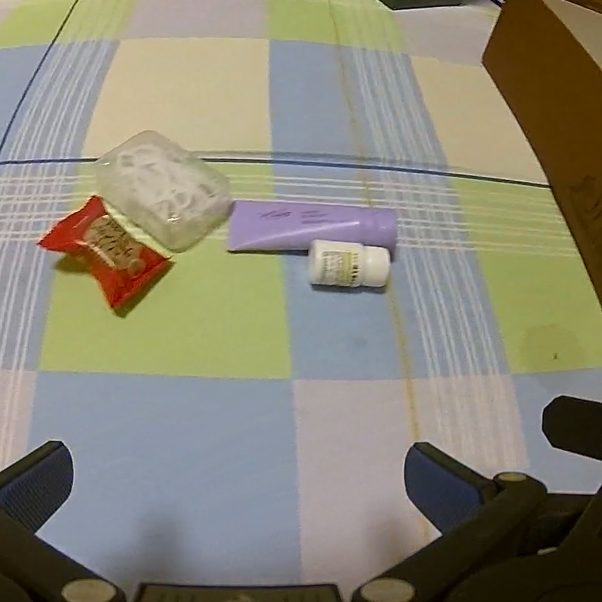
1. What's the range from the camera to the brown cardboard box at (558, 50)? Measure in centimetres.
32.6 centimetres.
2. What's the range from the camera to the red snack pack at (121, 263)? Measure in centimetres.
29.2 centimetres.
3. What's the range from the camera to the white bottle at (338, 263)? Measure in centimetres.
29.8 centimetres.
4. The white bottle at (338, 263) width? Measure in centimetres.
2.6 centimetres.
